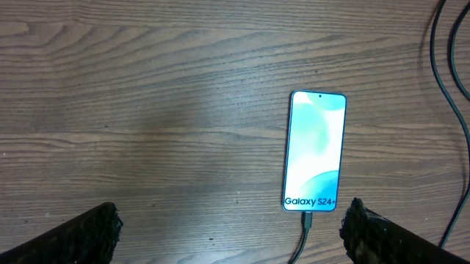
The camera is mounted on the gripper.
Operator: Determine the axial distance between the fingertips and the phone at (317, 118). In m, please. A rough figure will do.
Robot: It's 0.21 m.
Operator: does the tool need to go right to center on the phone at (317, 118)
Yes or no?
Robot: Yes
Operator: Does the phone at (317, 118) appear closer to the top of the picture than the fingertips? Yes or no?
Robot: Yes.
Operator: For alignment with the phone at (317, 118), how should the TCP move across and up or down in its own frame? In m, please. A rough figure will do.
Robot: Shift 0.11 m to the right and 0.05 m down.
